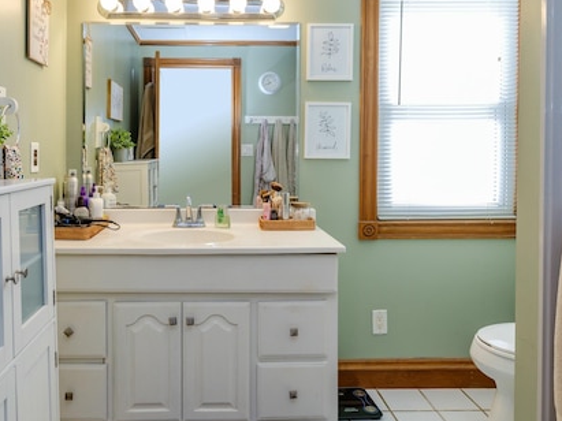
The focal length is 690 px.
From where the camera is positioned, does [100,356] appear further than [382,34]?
No

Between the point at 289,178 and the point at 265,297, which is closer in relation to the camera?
the point at 265,297

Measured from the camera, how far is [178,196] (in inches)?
131

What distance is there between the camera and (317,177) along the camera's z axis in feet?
11.0

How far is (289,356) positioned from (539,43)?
1518mm

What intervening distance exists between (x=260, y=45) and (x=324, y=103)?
404mm

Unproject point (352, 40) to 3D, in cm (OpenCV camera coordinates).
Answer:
(34, -81, 328)

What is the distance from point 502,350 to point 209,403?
3.65ft

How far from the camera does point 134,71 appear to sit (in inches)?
130

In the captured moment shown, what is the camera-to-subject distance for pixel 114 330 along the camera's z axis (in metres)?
2.66

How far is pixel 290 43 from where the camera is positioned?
3293mm

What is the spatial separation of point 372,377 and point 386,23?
1718 millimetres

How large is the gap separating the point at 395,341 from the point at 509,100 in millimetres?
1308

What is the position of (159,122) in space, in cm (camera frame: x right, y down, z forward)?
(-56, -41, 329)

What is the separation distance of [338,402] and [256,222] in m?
0.93

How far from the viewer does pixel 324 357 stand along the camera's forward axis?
105 inches

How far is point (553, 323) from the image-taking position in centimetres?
159

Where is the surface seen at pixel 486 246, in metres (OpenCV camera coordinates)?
(1.01, 0.18, 3.35)

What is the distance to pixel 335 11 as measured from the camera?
130 inches

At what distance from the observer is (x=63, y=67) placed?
10.8 feet
